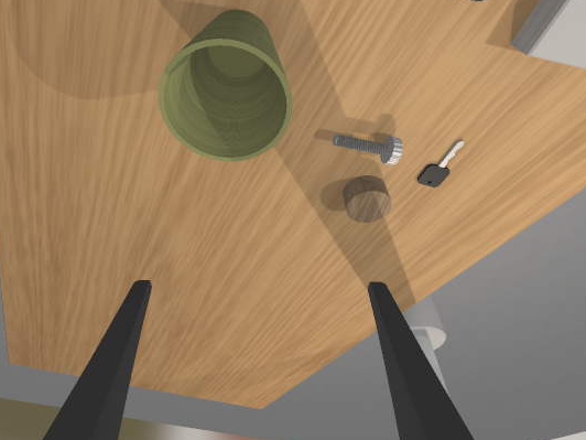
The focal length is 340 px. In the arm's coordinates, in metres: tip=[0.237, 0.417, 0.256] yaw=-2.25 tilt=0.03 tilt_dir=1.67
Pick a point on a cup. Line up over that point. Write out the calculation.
Cup: pixel (227, 90)
Going straight down, the gripper lands at: (266, 56)
Error right in the image ≈ -0.028 m
Error up in the image ≈ -0.018 m
Image right, in the arm's axes = (cos(yaw), sin(yaw)) = (cos(-2.25), sin(-2.25)) = (-0.628, -0.778)
Image up, in the arm's axes = (-sin(yaw), cos(yaw)) = (0.778, -0.628)
Move = error right × image right + error up × image up = -0.028 × (-0.628, -0.778) + (-0.018) × (0.778, -0.628) = (0.004, 0.033) m
Target = tip + move = (0.237, 0.417) + (0.004, 0.033) = (0.241, 0.450) m
Length of the move = √(0.004² + 0.033²) = 0.033 m
Already lined up (within 0.02 m)? 0.033 ≥ 0.02, so no
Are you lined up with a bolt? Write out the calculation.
Bolt: pixel (384, 148)
Going straight down, the gripper lands at: (266, 56)
Error right in the image ≈ 0.102 m
Error up in the image ≈ -0.072 m
Image right, in the arm's axes = (cos(yaw), sin(yaw)) = (cos(-2.25), sin(-2.25)) = (-0.628, -0.778)
Image up, in the arm's axes = (-sin(yaw), cos(yaw)) = (0.778, -0.628)
Move = error right × image right + error up × image up = 0.102 × (-0.628, -0.778) + (-0.072) × (0.778, -0.628) = (-0.120, -0.034) m
Target = tip + move = (0.237, 0.417) + (-0.120, -0.034) = (0.117, 0.383) m
Length of the move = √((-0.120)² + (-0.034)²) = 0.125 m
Lined up (within 0.02 m)? 0.125 ≥ 0.02, so no
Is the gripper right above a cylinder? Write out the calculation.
Cylinder: pixel (367, 199)
Going straight down, the gripper lands at: (266, 56)
Error right in the image ≈ 0.097 m
Error up in the image ≈ -0.123 m
Image right, in the arm's axes = (cos(yaw), sin(yaw)) = (cos(-2.25), sin(-2.25)) = (-0.628, -0.778)
Image up, in the arm's axes = (-sin(yaw), cos(yaw)) = (0.778, -0.628)
Move = error right × image right + error up × image up = 0.097 × (-0.628, -0.778) + (-0.123) × (0.778, -0.628) = (-0.157, 0.002) m
Target = tip + move = (0.237, 0.417) + (-0.157, 0.002) = (0.080, 0.419) m
Length of the move = √((-0.157)² + 0.002²) = 0.157 m
Lined up (within 0.02 m)? 0.157 ≥ 0.02, so no
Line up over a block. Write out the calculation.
Block: pixel (567, 30)
Going straight down, the gripper lands at: (266, 56)
Error right in the image ≈ 0.191 m
Error up in the image ≈ 0.027 m
Image right, in the arm's axes = (cos(yaw), sin(yaw)) = (cos(-2.25), sin(-2.25)) = (-0.628, -0.778)
Image up, in the arm's axes = (-sin(yaw), cos(yaw)) = (0.778, -0.628)
Move = error right × image right + error up × image up = 0.191 × (-0.628, -0.778) + 0.027 × (0.778, -0.628) = (-0.099, -0.166) m
Target = tip + move = (0.237, 0.417) + (-0.099, -0.166) = (0.138, 0.251) m
Length of the move = √((-0.099)² + (-0.166)²) = 0.193 m
Already lined up (within 0.02 m)? 0.193 ≥ 0.02, so no
